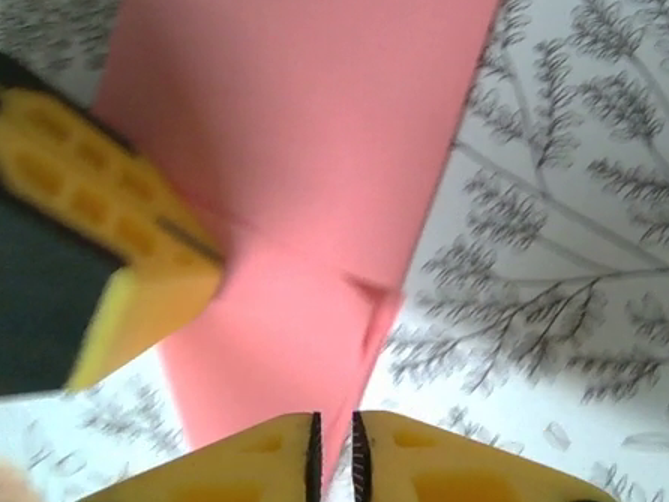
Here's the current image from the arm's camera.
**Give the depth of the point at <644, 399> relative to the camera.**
It's 4.8 inches away.

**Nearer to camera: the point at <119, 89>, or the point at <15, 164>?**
The point at <15, 164> is nearer the lens.

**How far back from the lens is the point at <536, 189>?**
It's about 4.9 inches away.

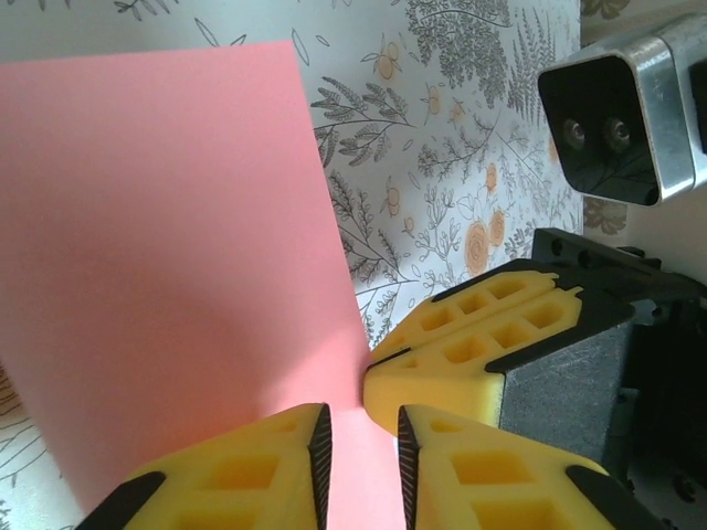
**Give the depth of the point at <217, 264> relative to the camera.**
It's 3.6 inches away.

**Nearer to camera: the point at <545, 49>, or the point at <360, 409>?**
The point at <360, 409> is nearer the lens.

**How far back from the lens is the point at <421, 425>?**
It's about 3.1 inches away.

